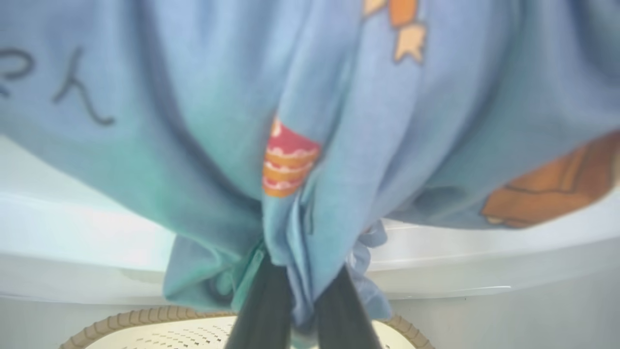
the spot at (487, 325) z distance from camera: 30.4 cm.
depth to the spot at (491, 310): 31.4 cm.
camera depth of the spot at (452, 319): 30.3 cm.
